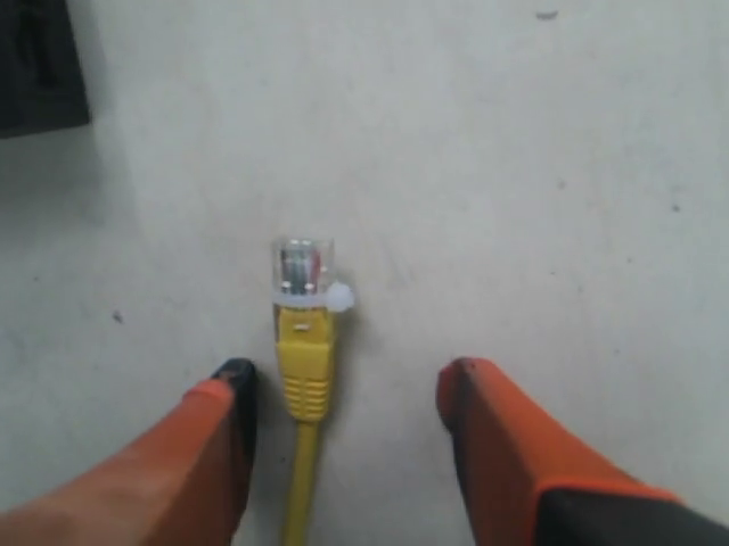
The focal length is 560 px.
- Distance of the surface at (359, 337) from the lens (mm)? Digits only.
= 123
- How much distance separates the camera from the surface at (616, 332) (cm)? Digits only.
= 12.1
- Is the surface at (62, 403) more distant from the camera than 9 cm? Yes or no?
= Yes.
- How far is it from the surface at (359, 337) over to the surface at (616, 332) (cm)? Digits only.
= 5.5
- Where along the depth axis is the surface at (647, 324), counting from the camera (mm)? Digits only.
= 120
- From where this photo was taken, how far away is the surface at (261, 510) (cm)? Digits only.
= 13.3
